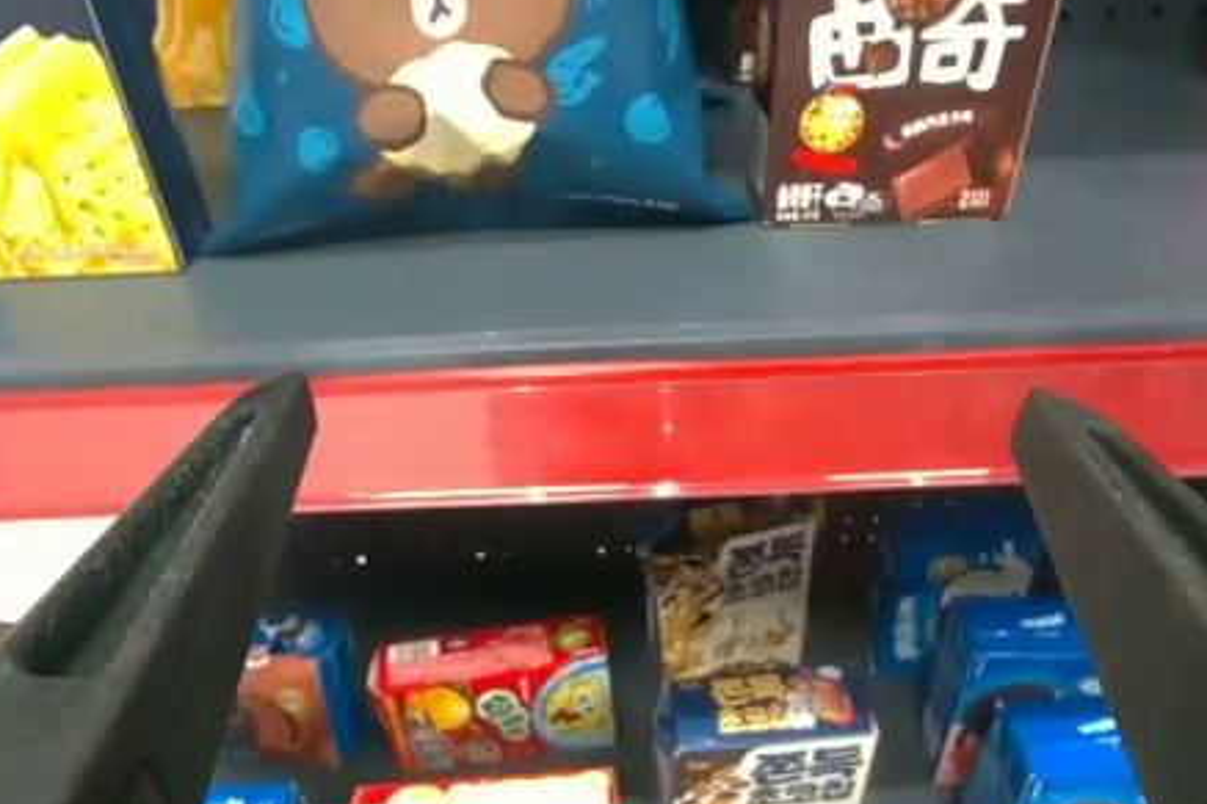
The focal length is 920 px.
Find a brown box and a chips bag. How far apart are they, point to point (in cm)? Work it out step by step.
Brown box: pixel (907, 37), depth ≈ 29.9 cm
Chips bag: pixel (470, 89), depth ≈ 28.9 cm
Offset across the image ≈ 14.3 cm
Depth offset = 29.9 - 28.9 = 1.0 cm
Total distance = √(offset across the image² + depth offset²) = √(14.3² + 1.0²) = 14.3 cm
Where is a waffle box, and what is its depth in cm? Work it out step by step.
Pixel: (766, 730)
Opposite edges: (668, 793), (866, 775)
Apparent size = √((866 - 668)² + (793 - 775)²) = 199 px
Actual size ≈ 10.6 cm
Depth = focal length · actual size / apparent size = 920 · 10.6 / 199 = 49.0 cm
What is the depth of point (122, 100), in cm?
29.5
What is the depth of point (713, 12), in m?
0.460
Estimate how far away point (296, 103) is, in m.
0.297
